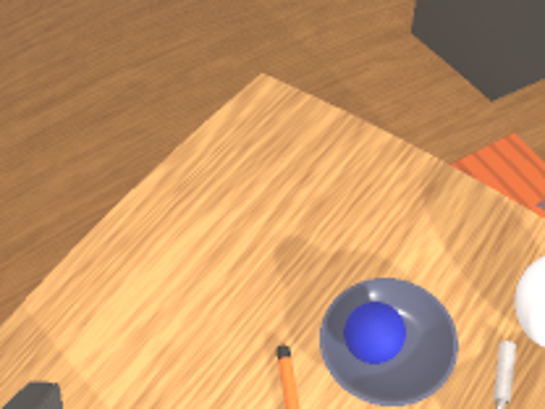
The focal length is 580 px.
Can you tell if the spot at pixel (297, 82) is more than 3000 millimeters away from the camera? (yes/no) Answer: No.
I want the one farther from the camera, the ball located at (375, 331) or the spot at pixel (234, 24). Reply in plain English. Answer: The spot at pixel (234, 24) is deeper.
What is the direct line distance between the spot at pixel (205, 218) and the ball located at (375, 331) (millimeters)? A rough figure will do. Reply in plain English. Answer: It comes to 171 millimeters.
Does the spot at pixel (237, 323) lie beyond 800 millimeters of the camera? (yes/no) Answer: No.
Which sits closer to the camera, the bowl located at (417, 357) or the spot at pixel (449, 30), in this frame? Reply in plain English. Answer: It's the bowl located at (417, 357).
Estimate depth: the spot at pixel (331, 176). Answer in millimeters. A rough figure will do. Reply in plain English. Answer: It's about 467 millimeters away.
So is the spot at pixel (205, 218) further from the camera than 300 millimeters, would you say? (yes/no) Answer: Yes.
